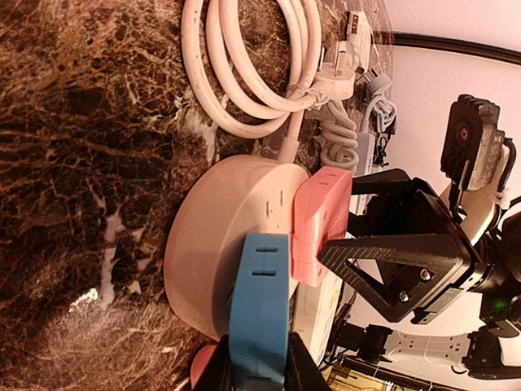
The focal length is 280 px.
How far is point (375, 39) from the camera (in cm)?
38.4
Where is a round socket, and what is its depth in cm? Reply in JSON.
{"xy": [216, 236], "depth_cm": 10.1}
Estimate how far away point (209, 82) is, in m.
0.114
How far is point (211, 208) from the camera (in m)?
0.107
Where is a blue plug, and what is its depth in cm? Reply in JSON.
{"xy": [260, 294], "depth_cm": 7.8}
